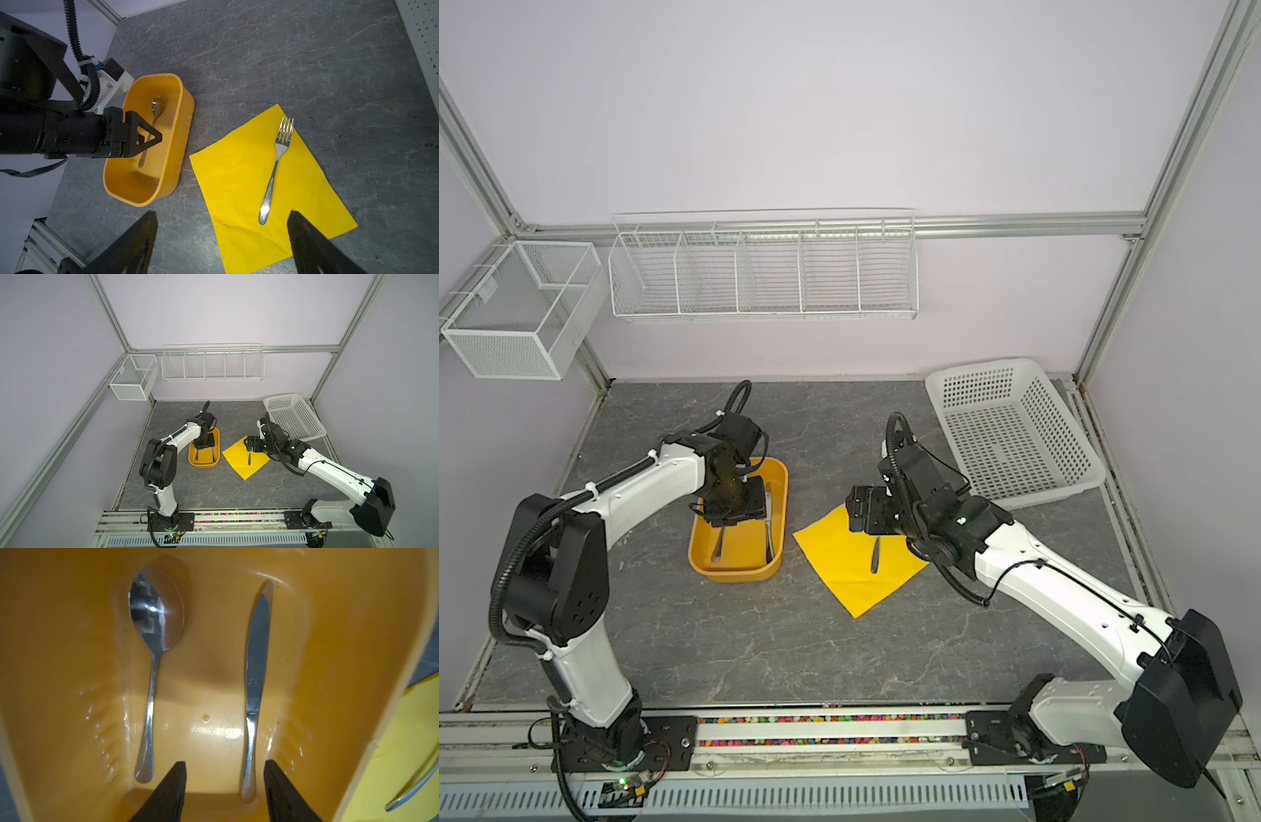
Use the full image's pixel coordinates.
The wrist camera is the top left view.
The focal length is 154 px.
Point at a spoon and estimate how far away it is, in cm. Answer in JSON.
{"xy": [157, 109], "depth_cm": 38.2}
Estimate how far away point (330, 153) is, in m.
0.233
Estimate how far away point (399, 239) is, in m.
0.186
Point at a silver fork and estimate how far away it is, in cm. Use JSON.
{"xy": [275, 170], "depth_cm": 25.1}
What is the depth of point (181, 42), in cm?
43.0
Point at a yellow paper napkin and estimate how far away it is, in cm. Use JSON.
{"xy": [237, 177], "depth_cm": 27.6}
